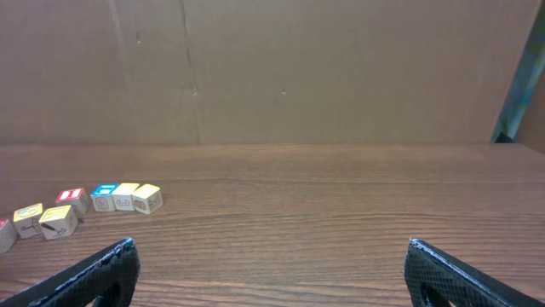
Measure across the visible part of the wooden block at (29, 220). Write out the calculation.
Actual span ≈ 3.9 cm
Opposite edges: (25, 207), (34, 234)
Span in the image = sqrt((34 - 25)^2 + (234 - 207)^2) = 28 px
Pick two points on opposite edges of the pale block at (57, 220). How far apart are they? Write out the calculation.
Actual span ≈ 4.0 cm
Opposite edges: (55, 207), (61, 236)
Span in the image = sqrt((61 - 55)^2 + (236 - 207)^2) = 30 px
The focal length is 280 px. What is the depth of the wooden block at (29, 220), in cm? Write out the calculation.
Distance from the camera = focal length * actual span / span in the image = 280 * 3.9 / 28 = 39.0 cm
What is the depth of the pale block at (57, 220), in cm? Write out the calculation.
Distance from the camera = focal length * actual span / span in the image = 280 * 4.0 / 30 = 37.3 cm
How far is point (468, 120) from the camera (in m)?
0.596
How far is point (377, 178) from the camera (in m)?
0.488
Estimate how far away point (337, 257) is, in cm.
32.7
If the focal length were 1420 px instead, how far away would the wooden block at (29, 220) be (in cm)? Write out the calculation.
Distance from the camera = focal length * actual span / span in the image = 1420 * 3.9 / 28 = 197.8 cm
